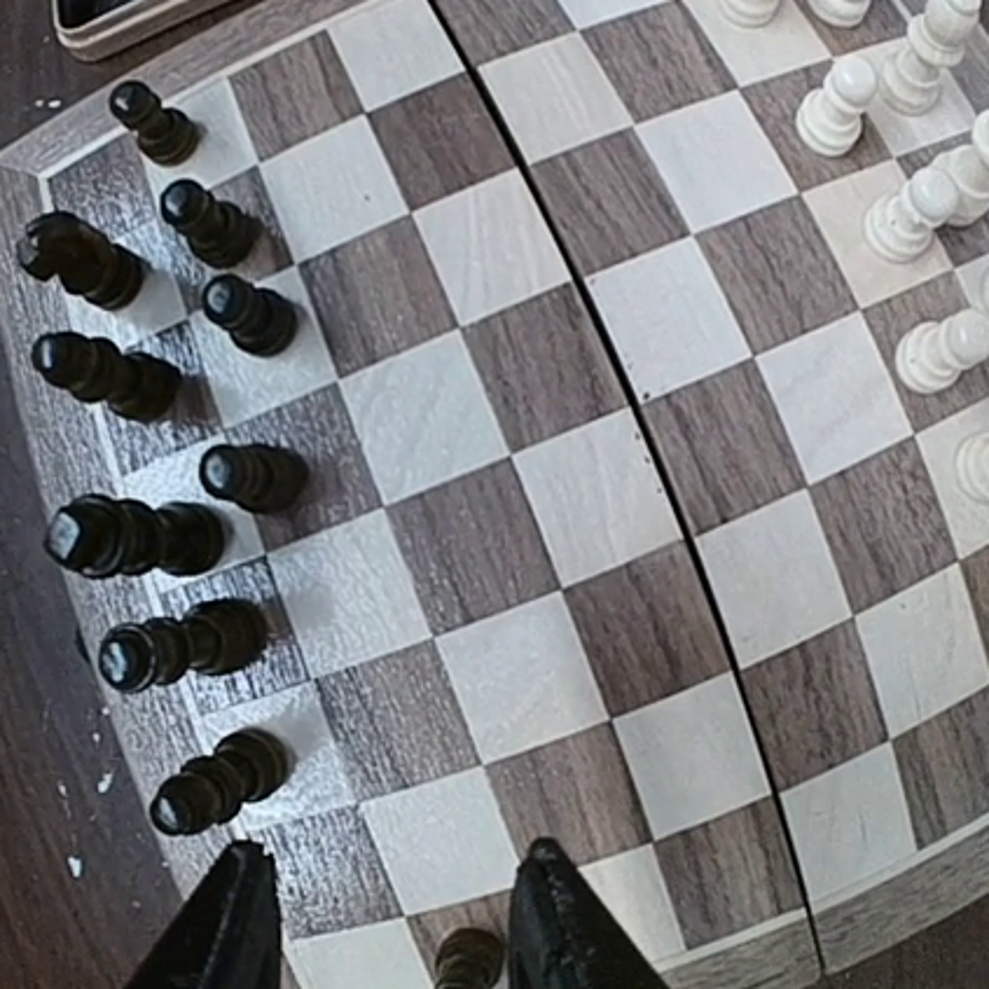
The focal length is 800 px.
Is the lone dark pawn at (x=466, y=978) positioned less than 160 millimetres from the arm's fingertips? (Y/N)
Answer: Y.
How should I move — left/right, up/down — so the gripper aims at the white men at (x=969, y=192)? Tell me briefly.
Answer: Correction is 131 millimetres right and 84 millimetres up.
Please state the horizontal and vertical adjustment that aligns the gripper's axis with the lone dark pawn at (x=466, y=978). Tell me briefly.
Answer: Go 17 millimetres right and 71 millimetres down.
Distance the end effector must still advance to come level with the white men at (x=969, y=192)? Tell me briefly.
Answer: About 88 millimetres, forward only.
